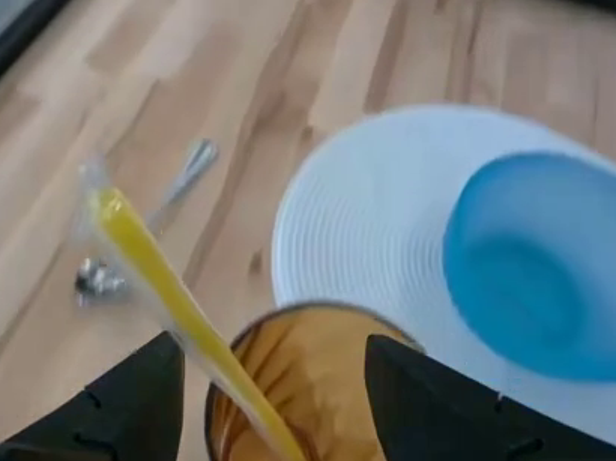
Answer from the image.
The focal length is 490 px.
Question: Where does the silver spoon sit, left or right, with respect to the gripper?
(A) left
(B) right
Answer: A

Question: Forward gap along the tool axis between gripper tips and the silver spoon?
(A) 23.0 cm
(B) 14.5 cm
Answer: A

